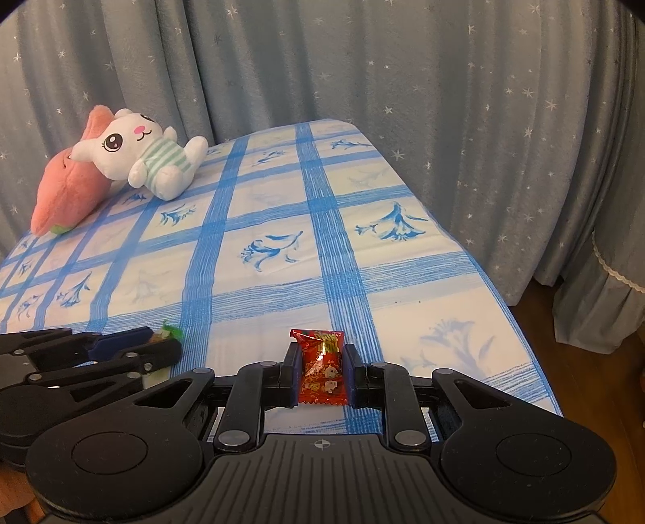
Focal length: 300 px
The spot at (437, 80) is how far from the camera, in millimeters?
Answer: That's 518 mm.
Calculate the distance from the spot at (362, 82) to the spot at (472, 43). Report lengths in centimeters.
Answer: Roughly 32.7 cm in a straight line.
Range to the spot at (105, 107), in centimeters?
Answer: Approximately 30.1 cm.
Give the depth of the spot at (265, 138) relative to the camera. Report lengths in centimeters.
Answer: That's 50.0 cm.
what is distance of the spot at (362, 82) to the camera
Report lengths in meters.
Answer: Somewhere near 0.544 m.
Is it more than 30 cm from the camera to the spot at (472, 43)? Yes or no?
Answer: yes
